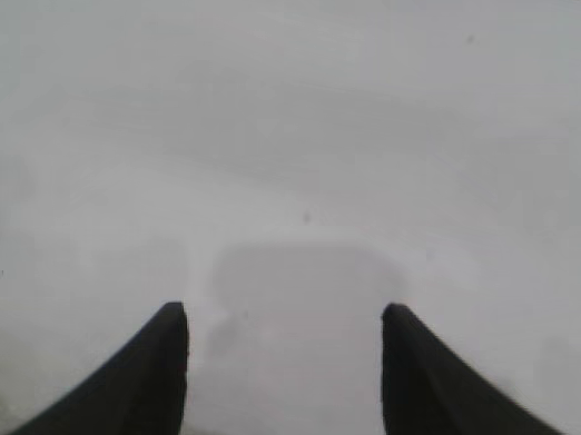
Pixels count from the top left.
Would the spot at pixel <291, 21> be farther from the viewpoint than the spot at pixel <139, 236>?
yes
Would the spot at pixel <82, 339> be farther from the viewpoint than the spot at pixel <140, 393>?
yes
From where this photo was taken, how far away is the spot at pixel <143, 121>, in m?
0.282
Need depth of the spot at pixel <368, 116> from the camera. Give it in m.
0.279
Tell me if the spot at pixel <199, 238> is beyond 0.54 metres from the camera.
no
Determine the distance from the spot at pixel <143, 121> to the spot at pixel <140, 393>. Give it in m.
0.215
